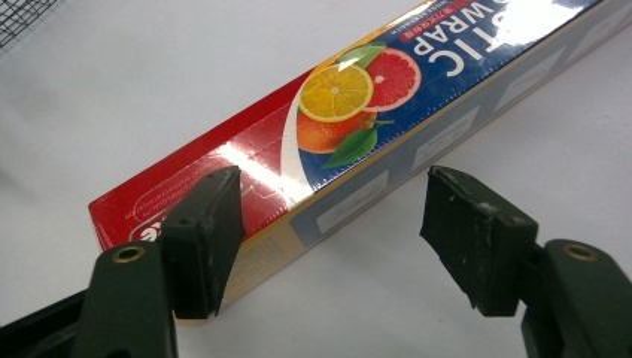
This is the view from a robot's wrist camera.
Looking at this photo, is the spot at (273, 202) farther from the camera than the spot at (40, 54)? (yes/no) no
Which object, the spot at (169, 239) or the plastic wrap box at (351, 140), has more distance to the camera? The plastic wrap box at (351, 140) is farther.
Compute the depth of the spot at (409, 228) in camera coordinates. It's roughly 0.162m from the lens.
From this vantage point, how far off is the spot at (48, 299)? 0.169m or so.
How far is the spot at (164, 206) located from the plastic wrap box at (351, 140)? 0.074m
